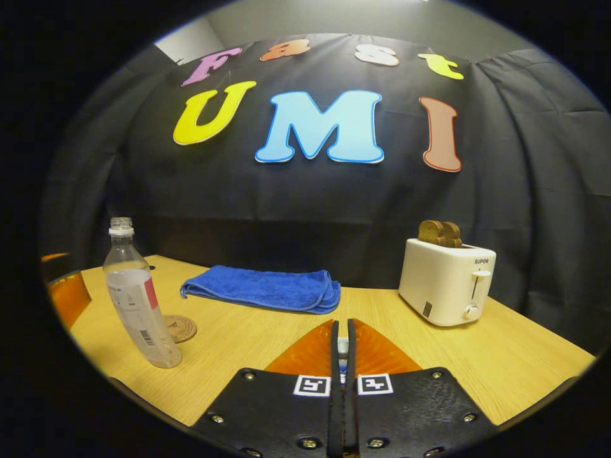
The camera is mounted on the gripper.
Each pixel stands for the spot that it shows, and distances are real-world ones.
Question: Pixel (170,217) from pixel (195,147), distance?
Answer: 10.8 in

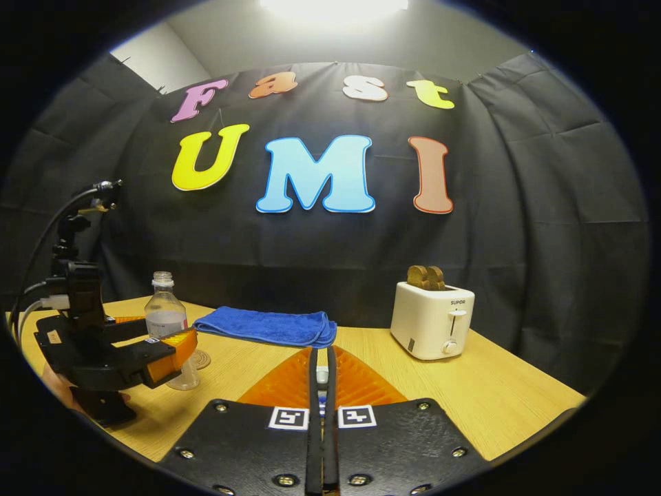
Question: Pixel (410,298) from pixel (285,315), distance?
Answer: 13.7 in

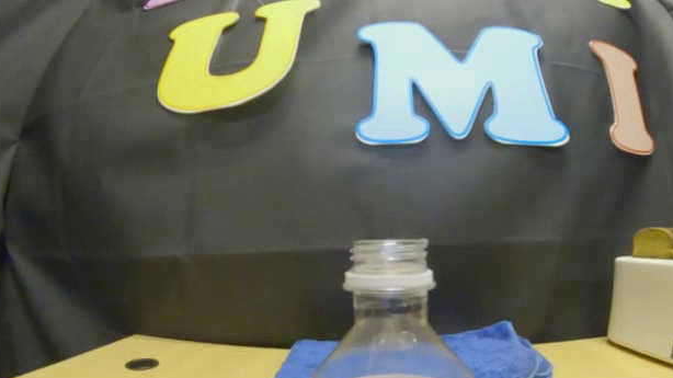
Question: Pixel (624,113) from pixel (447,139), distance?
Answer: 16.6 in

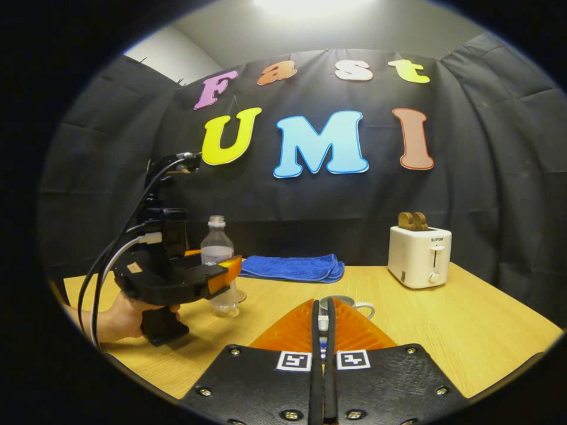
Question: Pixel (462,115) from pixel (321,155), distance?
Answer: 28.1 in

